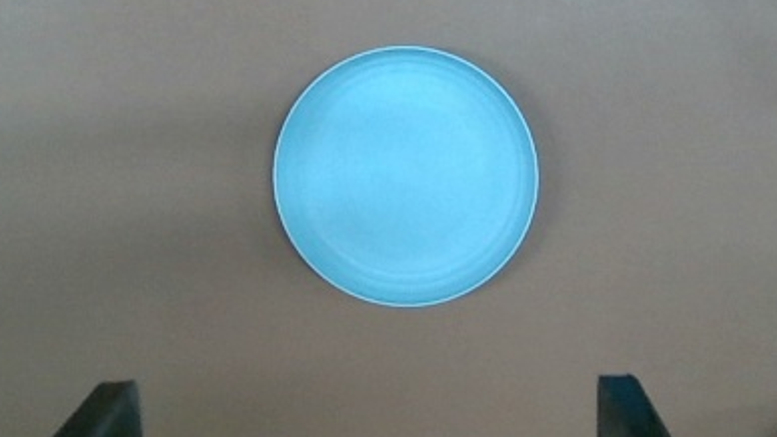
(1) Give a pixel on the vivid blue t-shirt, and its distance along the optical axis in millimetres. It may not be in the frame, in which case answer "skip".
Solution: skip
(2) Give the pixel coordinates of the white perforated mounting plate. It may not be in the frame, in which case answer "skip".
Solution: skip
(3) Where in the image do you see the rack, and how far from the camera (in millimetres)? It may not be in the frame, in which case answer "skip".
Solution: skip
